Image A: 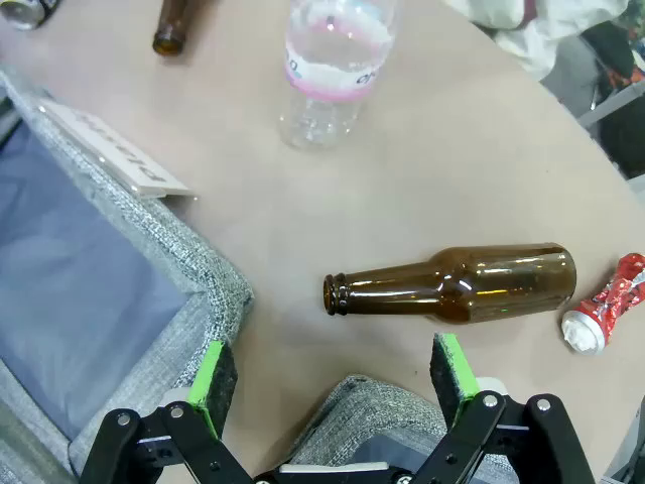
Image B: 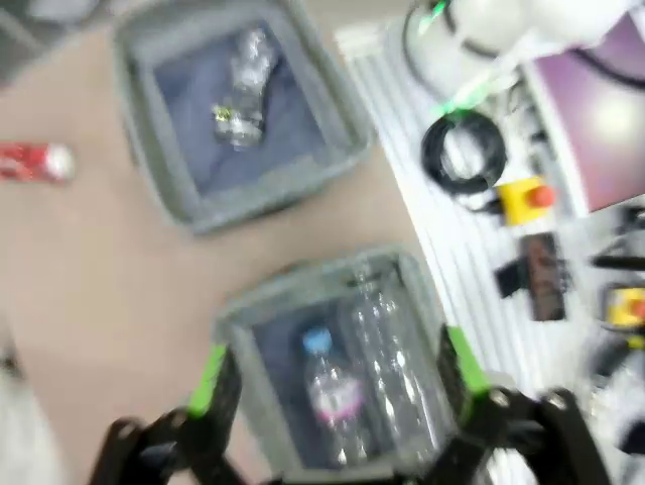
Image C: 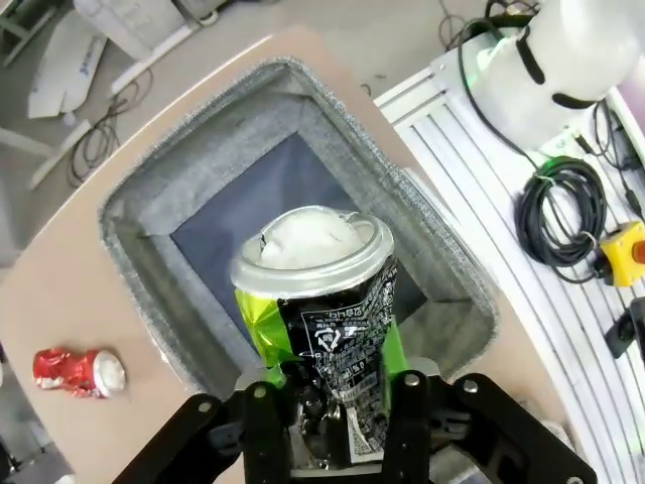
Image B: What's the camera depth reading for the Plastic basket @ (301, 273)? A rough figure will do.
~0.34 metres
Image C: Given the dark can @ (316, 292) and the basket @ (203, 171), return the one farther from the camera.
the basket
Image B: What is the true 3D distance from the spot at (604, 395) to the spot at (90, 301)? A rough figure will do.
~0.94 metres
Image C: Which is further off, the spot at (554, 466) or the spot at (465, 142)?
the spot at (465, 142)
